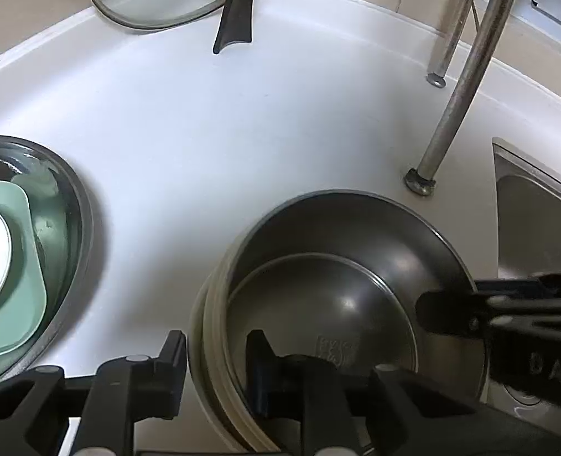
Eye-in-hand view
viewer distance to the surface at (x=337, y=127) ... 0.387 m
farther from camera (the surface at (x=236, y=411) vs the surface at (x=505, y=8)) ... the surface at (x=505, y=8)
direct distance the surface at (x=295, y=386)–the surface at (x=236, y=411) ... 0.024 m
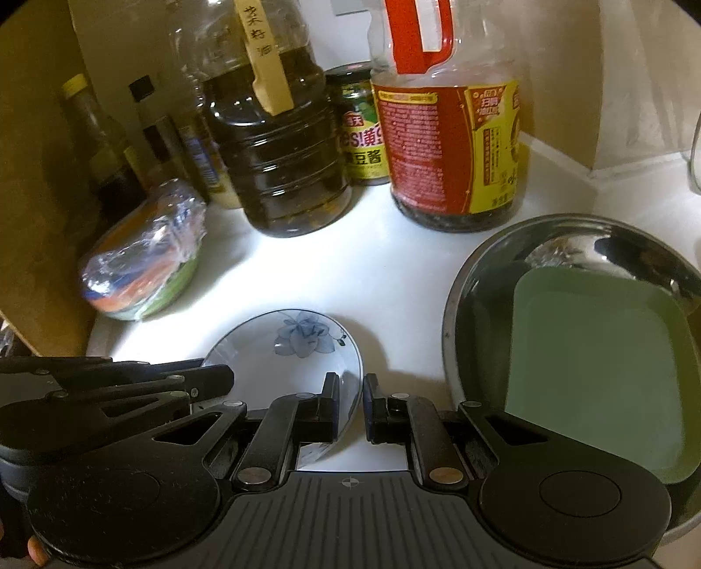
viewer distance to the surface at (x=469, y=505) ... 0.049 m
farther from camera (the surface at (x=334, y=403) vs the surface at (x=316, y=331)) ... the surface at (x=316, y=331)
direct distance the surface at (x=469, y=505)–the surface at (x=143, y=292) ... 0.257 m
